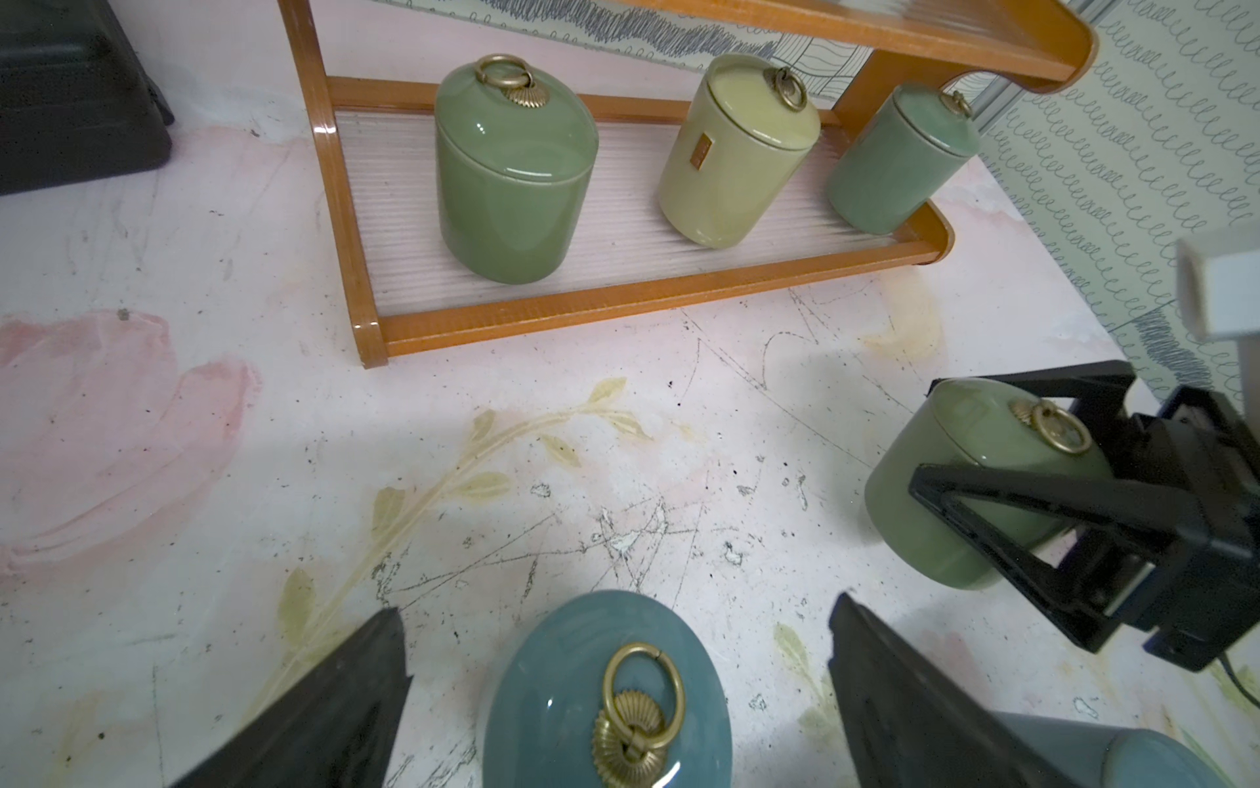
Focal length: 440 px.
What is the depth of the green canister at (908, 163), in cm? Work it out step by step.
Actual span: about 7.5 cm
Edges: (869, 121), (934, 191)
Span in the image = sqrt((934 - 869)^2 + (191 - 121)^2) = 96 px
Depth = focal length * actual span / span in the image = 440 * 7.5 / 96 = 34.4 cm
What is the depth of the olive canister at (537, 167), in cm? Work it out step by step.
Actual span: about 7.1 cm
Edges: (437, 171), (592, 166)
Span in the image = sqrt((592 - 437)^2 + (171 - 166)^2) = 155 px
Depth = focal length * actual span / span in the image = 440 * 7.1 / 155 = 20.2 cm
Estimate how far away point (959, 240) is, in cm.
48.9
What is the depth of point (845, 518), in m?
0.281
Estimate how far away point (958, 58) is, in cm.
25.3
